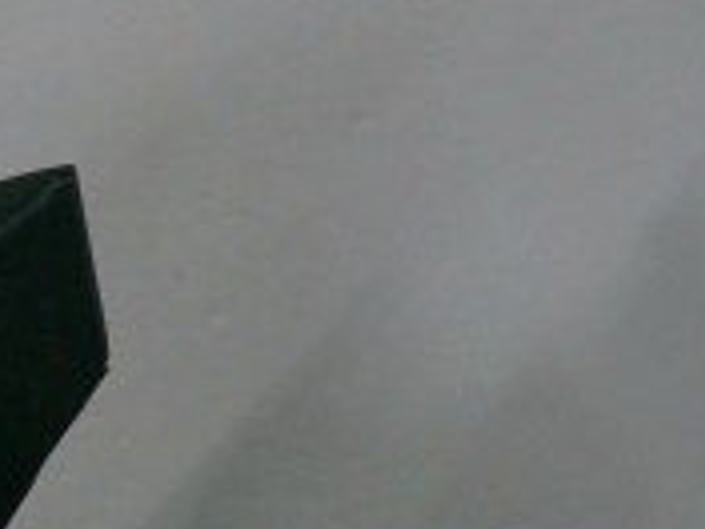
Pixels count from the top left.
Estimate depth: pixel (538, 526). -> It's about 12.3 cm away.
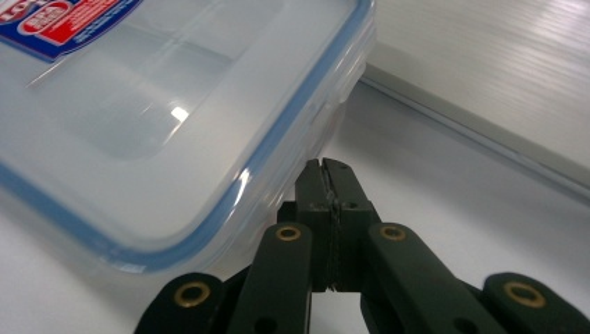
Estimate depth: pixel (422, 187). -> It's about 14.1 cm away.
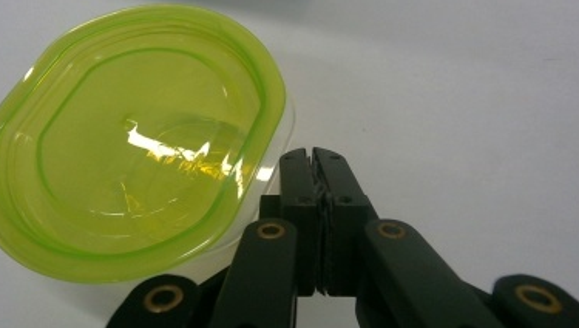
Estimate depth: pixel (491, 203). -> It's about 15.2 cm away.
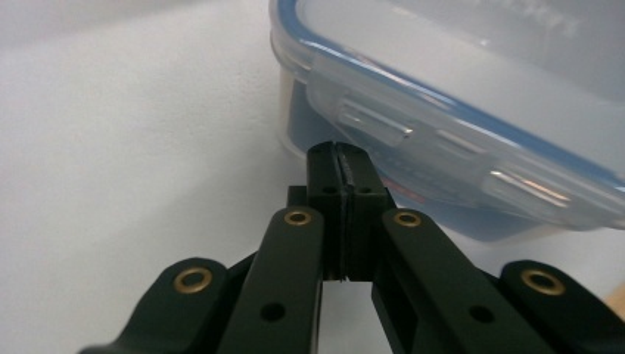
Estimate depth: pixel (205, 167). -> It's about 13.3 cm away.
